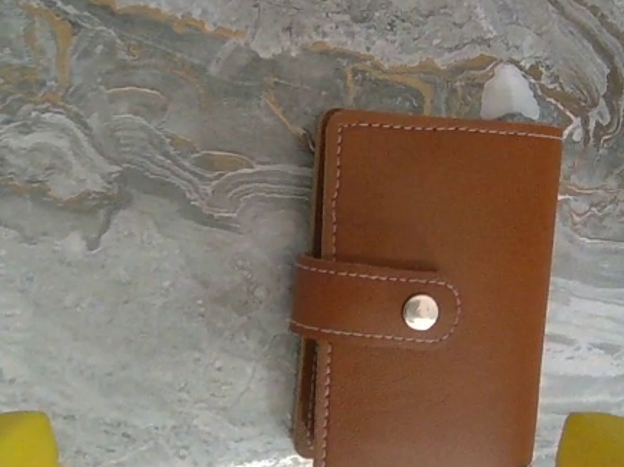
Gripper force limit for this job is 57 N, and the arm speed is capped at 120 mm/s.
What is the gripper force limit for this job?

57 N

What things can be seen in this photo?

A brown wallet-like case with a snap strap, a marbled surface, and two yellow gripper tips at the bottom edge.

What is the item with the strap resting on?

The brown wallet is lying on a grey marbled surface.

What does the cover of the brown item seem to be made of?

Brown leather or imitation leather

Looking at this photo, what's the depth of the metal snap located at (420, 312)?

about 15.0 cm

